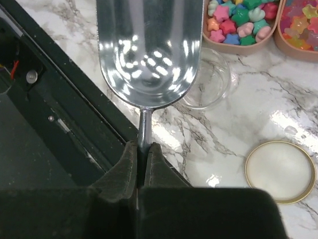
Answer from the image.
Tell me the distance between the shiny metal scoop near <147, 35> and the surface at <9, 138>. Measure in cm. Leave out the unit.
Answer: 49.1
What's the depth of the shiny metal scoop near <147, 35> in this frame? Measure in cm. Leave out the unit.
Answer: 12.2
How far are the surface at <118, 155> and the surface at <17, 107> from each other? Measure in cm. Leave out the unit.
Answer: 26.5
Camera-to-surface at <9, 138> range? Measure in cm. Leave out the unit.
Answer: 48.4
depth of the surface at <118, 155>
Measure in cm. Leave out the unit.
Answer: 40.0
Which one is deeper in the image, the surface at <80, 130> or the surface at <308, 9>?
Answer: surface at <80, 130>
